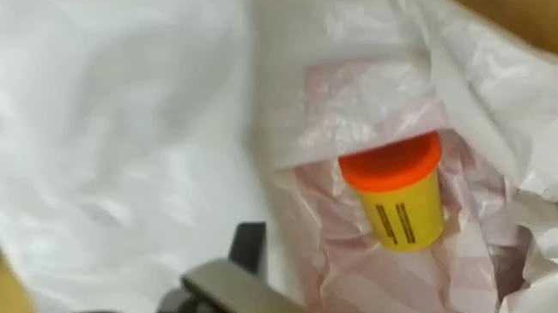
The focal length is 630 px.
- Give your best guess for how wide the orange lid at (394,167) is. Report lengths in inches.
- Probably around 0.9 in.
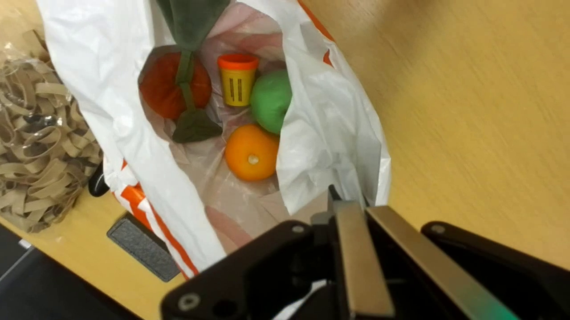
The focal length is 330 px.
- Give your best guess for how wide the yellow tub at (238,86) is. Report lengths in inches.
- Probably around 1.5 in.
